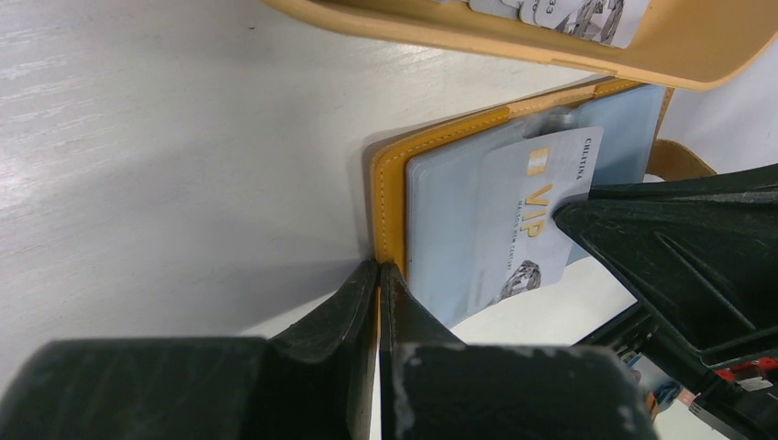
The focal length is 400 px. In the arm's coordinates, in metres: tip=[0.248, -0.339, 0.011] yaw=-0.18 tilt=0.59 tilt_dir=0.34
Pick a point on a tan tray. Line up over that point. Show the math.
Tan tray: at (701, 38)
Going straight down, the gripper lands at: (378, 264)
Gap right in the picture: about 0.114 m
Gap up in the picture: about 0.074 m
Picture right, in the arm's axes = (cos(yaw), sin(yaw)) = (cos(-0.18), sin(-0.18)) = (0.984, -0.179)
Picture up, in the arm's axes = (-sin(yaw), cos(yaw)) = (0.179, 0.984)
Move = gap right * picture right + gap up * picture up = 0.114 * (0.984, -0.179) + 0.074 * (0.179, 0.984) = (0.125, 0.052) m
New position = tip + move = (0.248, -0.339) + (0.125, 0.052) = (0.373, -0.287) m
Length of the move = sqrt(0.125^2 + 0.052^2) = 0.135 m
Lined up before moving (within 0.02 m)? 0.135 >= 0.02, so no
